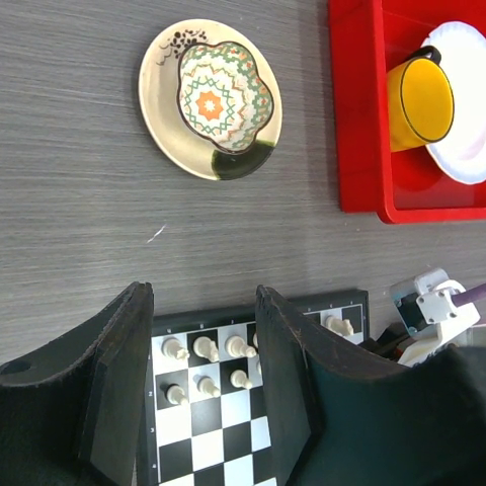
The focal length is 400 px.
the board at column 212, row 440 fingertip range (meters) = 0.271
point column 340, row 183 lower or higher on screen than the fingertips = higher
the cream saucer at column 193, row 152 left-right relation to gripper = left
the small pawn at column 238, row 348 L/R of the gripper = right
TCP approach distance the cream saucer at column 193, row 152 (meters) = 0.224
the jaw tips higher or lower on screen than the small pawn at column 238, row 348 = higher
